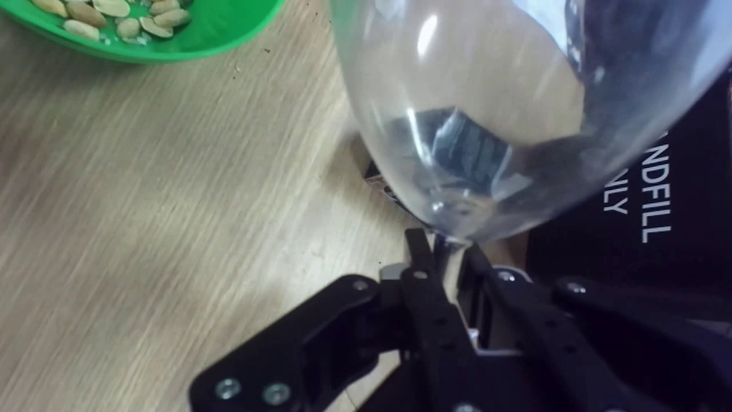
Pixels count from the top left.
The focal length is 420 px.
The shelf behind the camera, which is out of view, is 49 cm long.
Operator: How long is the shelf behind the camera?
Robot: The shelf behind the camera is 49 cm long.
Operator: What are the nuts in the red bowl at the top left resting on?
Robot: The bowl at the top left is green, not red, and the nuts are resting on its inside surface.
Operator: Relative to the spot at [179, 182], how far back does the spot at [599, 270] sit? Round it.
Robot: 9 cm
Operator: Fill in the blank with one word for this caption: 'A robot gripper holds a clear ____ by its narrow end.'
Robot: Glass
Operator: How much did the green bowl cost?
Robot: Can't tell from the photo.
Operator: Could you work out the distance between the stem at pixel [450, 249] and the spot at [235, 259]? Round it.
Robot: 14 cm
